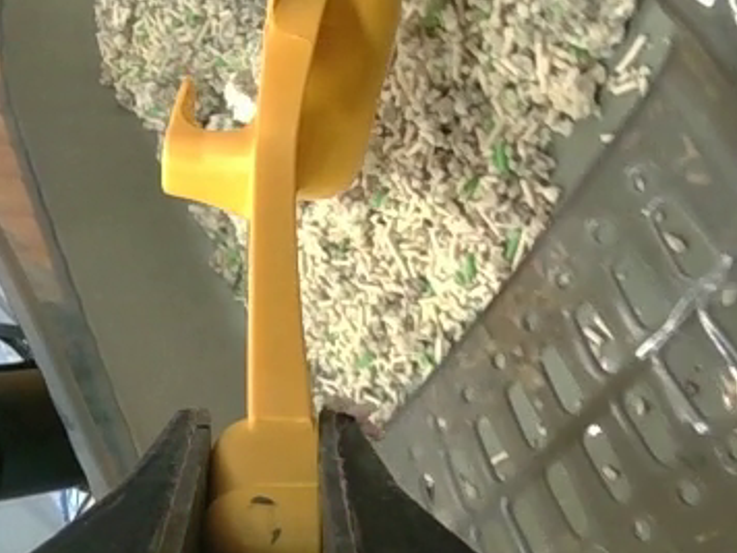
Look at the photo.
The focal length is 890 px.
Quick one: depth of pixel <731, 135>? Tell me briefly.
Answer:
Estimated at 11.9 cm.
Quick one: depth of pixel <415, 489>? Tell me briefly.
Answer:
Estimated at 17.6 cm.
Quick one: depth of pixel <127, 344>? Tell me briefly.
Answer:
Estimated at 30.8 cm.
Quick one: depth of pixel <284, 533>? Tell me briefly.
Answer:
Estimated at 11.1 cm.
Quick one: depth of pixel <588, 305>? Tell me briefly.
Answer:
Estimated at 14.3 cm.
